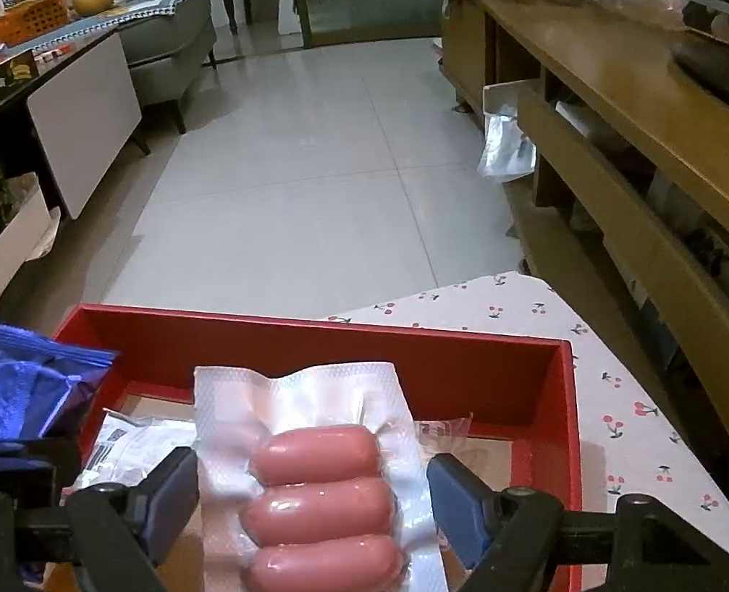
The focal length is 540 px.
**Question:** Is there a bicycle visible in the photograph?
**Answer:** No, there is not.

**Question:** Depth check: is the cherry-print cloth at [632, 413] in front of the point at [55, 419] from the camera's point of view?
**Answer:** No

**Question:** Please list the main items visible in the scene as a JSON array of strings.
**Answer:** ["packaged sausages", "red box", "blue packet", "cherry-print cloth", "wooden cabinet", "grey seat", "low table", "tiled floor", "gripper fingers"]

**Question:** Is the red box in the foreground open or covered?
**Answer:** The red box is open at the top.

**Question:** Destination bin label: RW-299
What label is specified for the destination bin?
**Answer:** RW-299

